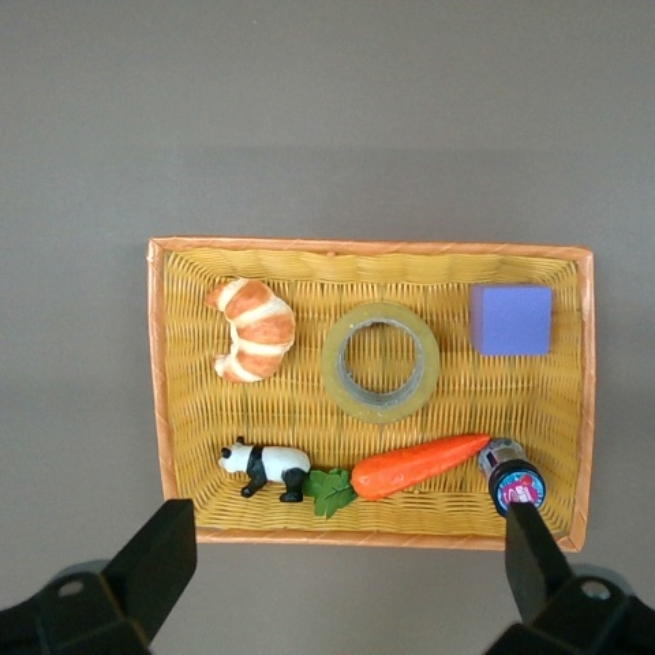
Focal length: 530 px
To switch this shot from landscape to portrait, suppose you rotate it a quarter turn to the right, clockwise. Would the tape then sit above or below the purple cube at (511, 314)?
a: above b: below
a
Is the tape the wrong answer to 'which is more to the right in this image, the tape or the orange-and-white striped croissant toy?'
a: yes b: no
b
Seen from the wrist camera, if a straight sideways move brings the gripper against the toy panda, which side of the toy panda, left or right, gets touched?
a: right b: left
a
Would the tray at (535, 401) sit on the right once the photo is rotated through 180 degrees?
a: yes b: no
b
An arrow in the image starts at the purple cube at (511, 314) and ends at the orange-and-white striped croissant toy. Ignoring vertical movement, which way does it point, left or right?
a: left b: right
a
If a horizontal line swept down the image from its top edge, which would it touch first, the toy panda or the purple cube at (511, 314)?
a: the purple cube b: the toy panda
a
